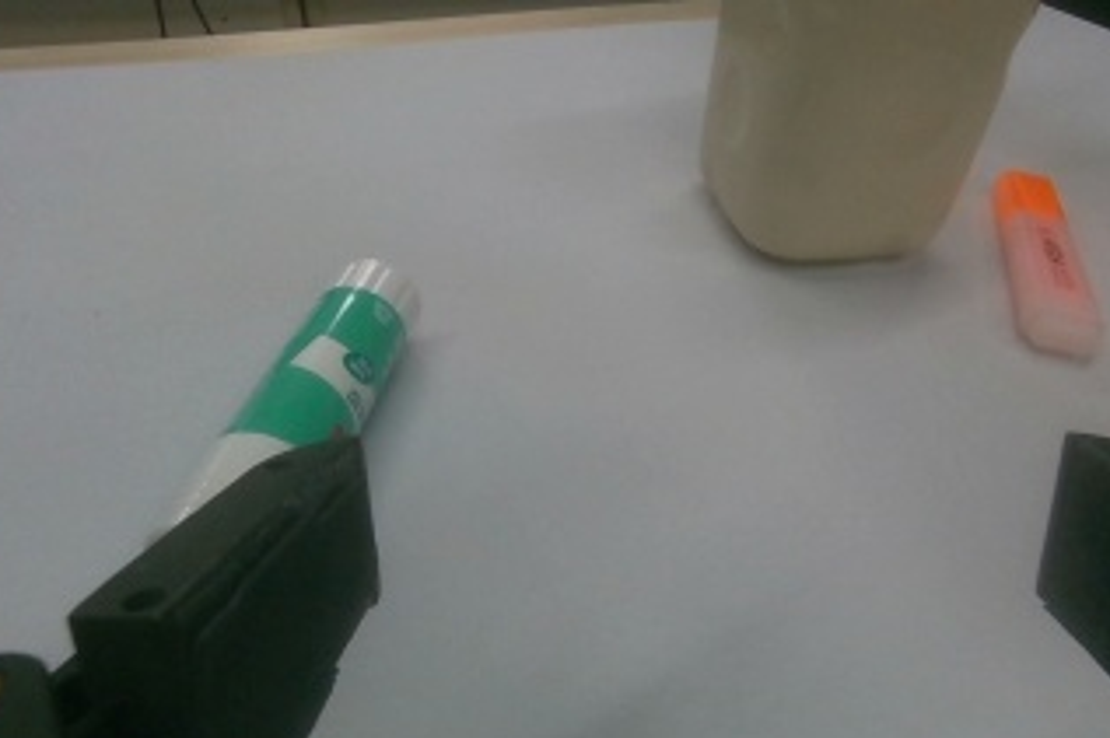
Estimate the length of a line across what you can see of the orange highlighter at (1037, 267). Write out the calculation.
Physical size ≈ 2.5 cm
Edge pixels: (1010, 273), (1078, 259)
Size in the image = √((1078 − 1010)² + (273 − 259)²) = 69 px
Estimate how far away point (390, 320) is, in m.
0.203
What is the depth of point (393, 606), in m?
0.163
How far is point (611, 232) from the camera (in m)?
0.281
